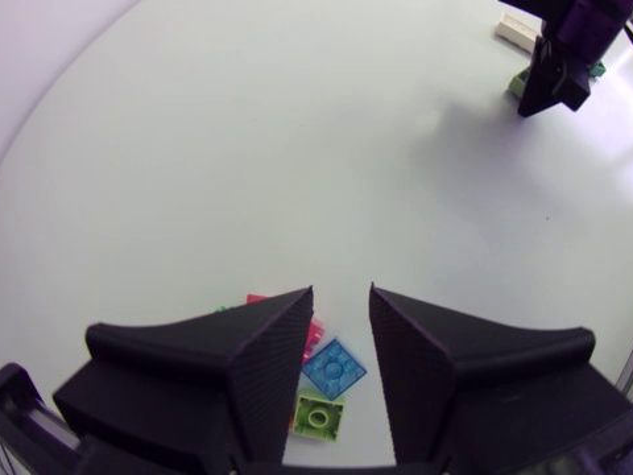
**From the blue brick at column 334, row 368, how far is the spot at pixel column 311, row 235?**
0.097 metres

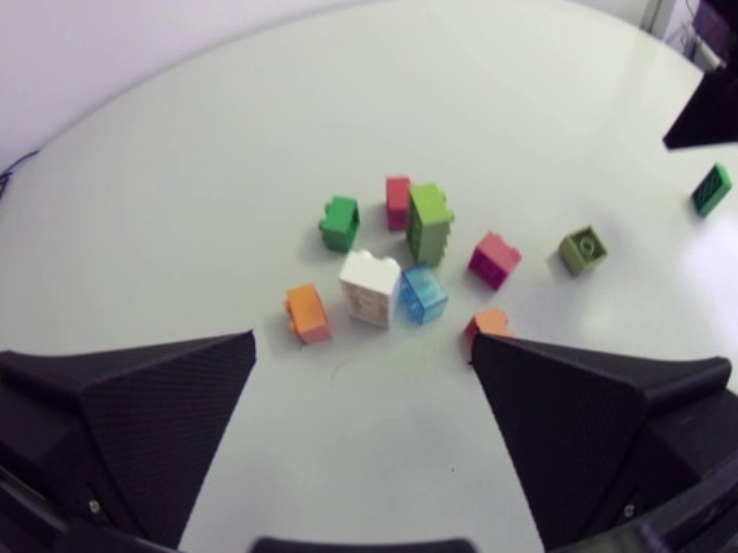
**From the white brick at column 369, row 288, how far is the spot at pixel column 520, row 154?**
0.233 metres

